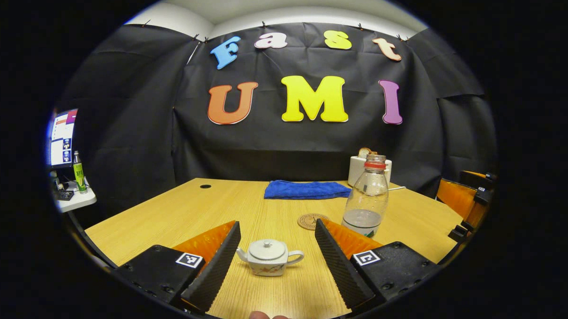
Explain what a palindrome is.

A palindrome is a word or phrase that reads the same forwards and backwards, such as "level".

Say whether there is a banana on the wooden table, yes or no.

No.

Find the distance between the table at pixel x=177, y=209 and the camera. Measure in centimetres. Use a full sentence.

The camera sees the table at pixel x=177, y=209 at a depth of 36.0cm.

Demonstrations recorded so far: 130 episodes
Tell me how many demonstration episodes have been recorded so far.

So far, 130 episodes have been recorded.

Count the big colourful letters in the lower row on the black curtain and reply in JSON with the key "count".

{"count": 3}

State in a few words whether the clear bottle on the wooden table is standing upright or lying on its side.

Standing upright.

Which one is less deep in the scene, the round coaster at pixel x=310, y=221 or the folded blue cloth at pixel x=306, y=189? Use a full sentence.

Out of the round coaster at pixel x=310, y=221 and the folded blue cloth at pixel x=306, y=189, closest to the camera is the round coaster.

